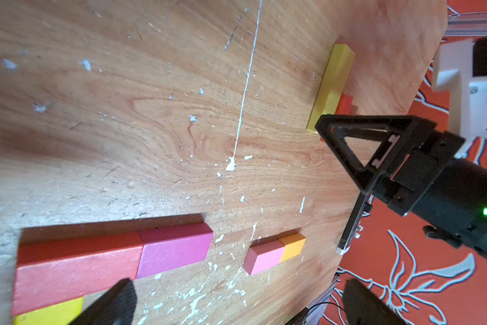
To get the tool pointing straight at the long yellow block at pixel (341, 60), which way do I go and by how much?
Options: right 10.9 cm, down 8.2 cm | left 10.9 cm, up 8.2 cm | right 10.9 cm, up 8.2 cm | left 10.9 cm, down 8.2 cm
right 10.9 cm, up 8.2 cm
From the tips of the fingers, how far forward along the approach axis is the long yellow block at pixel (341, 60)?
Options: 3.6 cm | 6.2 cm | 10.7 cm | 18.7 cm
18.7 cm
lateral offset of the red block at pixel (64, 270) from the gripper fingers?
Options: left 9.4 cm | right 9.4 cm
left 9.4 cm
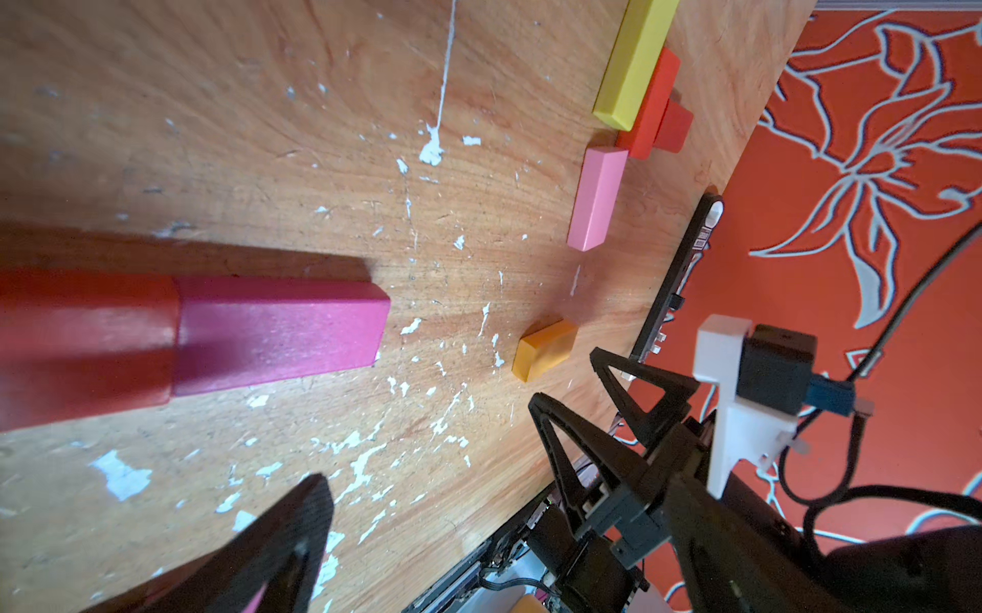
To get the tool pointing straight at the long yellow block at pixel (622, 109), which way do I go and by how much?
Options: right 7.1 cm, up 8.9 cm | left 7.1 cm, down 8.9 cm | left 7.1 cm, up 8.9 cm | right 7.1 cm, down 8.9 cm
right 7.1 cm, up 8.9 cm
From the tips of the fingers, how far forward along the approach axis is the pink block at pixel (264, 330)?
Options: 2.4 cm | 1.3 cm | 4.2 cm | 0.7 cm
2.4 cm
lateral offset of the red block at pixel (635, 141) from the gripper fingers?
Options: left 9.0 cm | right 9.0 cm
right 9.0 cm
